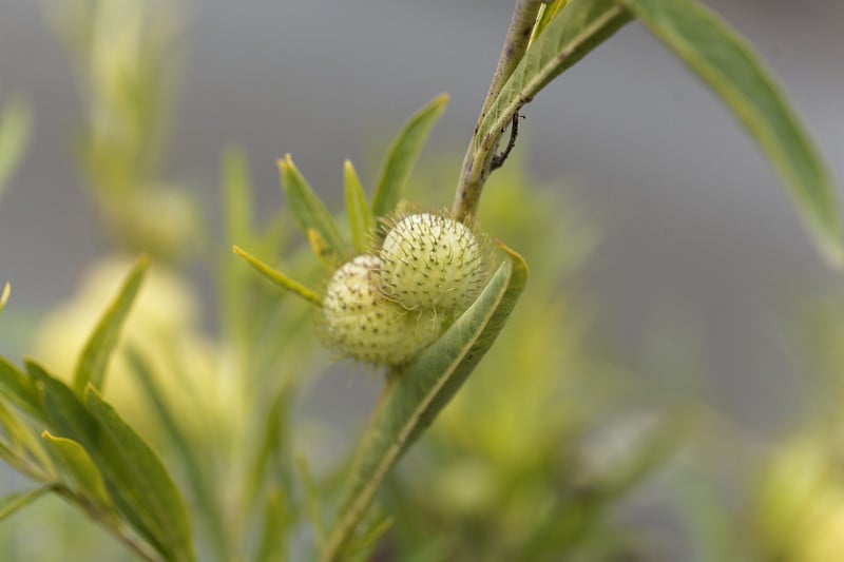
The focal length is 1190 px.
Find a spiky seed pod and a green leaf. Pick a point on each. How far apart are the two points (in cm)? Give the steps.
Spiky seed pod: at (371, 317), depth ≈ 29.3 cm
Green leaf: at (424, 393), depth ≈ 28.7 cm
Offset across the image ≈ 2.2 cm
Depth offset = 29.3 - 28.7 = 0.6 cm
Straight-line distance = √(offset across the image² + depth offset²) = √(2.2² + 0.6²) = 2.3 cm
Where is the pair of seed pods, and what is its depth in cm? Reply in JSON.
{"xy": [403, 289], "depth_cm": 28.9}
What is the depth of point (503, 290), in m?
0.26
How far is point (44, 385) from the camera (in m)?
0.30
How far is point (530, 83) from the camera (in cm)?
24.8
